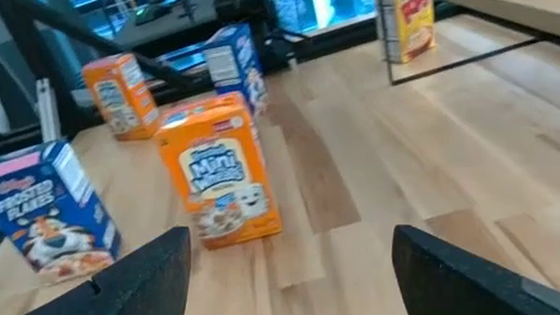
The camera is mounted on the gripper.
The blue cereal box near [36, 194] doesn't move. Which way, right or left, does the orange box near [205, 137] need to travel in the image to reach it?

left

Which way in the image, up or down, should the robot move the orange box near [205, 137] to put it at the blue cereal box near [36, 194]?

down

